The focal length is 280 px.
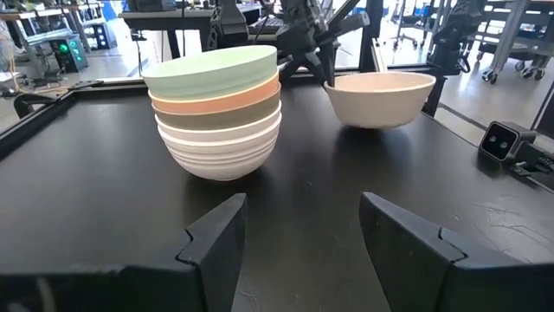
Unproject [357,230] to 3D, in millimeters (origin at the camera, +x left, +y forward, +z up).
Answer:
(-81, 292, -76)

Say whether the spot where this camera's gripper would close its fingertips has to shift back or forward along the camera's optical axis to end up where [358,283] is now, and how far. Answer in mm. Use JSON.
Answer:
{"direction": "forward", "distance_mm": 131}

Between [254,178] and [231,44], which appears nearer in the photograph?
[254,178]

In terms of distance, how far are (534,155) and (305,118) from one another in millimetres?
340

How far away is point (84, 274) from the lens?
0.035 meters

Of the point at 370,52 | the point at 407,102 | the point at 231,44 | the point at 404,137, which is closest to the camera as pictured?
the point at 407,102

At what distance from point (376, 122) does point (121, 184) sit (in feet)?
1.232

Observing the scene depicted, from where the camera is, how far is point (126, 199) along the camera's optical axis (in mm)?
342

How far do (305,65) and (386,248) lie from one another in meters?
0.440

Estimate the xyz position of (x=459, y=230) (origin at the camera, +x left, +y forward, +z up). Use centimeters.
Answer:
(-18.9, 29.1, -7.5)

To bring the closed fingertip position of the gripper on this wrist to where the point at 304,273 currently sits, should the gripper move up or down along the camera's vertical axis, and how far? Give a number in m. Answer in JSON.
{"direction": "down", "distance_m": 0.084}

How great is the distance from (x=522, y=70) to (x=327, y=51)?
468.3 centimetres

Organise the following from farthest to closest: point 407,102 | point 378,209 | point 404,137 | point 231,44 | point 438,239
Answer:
1. point 231,44
2. point 404,137
3. point 407,102
4. point 378,209
5. point 438,239

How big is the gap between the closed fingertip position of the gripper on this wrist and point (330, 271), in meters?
0.169

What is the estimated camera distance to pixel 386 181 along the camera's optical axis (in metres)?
0.365

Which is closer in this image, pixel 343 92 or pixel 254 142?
pixel 254 142

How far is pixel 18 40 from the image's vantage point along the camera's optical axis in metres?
3.797

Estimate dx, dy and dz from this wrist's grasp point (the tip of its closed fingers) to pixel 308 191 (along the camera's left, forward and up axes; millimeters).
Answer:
(-26, 239, -22)

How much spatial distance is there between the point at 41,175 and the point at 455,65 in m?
0.966

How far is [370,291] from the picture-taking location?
0.234 metres

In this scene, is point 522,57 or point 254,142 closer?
point 254,142

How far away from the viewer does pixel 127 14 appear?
112.1 centimetres

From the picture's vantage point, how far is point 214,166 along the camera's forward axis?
32.2 centimetres

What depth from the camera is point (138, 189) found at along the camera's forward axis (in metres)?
0.360

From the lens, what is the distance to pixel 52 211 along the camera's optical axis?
326mm

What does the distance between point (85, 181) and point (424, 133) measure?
0.530 m

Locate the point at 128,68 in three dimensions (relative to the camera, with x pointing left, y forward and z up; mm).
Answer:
(2376, 4380, 1413)
